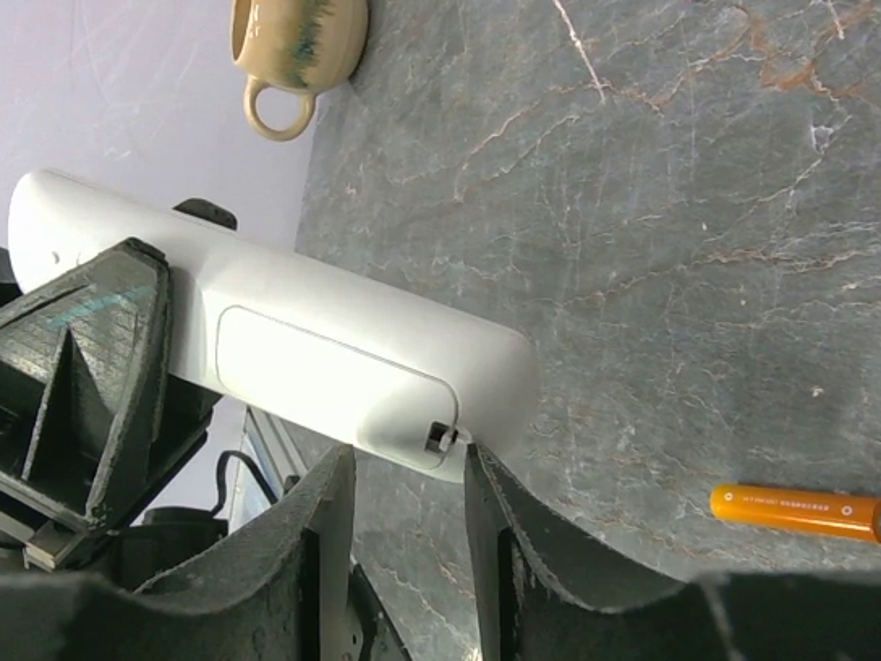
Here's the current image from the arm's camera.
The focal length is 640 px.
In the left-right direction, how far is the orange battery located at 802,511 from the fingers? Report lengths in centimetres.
Right 9.8 cm
